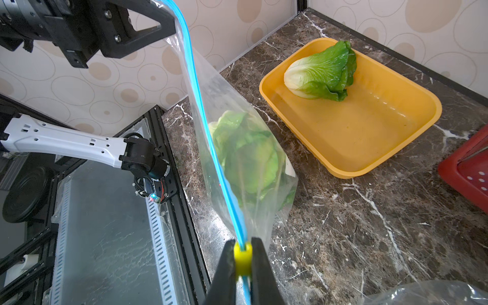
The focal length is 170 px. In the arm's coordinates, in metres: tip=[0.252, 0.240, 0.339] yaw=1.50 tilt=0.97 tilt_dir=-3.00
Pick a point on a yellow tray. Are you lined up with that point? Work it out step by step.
Yellow tray: at (353, 132)
Where the gripper would land if it went straight down: (244, 248)
Error right in the picture ≈ 0.185 m
Error up in the picture ≈ 0.235 m
Picture right, in the arm's axes = (cos(yaw), sin(yaw)) = (cos(1.50), sin(1.50)) = (0.071, 0.997)
Picture up, in the arm's axes = (-sin(yaw), cos(yaw)) = (-0.997, 0.071)
Move = error right × picture right + error up × picture up = 0.185 × (0.071, 0.997) + 0.235 × (-0.997, 0.071) = (-0.221, 0.201) m
New position = tip + move = (0.252, 0.240) + (-0.221, 0.201) = (0.031, 0.441) m
Length of the move = √((-0.221)² + 0.201²) = 0.299 m
Lined up (within 0.02 m)? 0.299 ≥ 0.02, so no
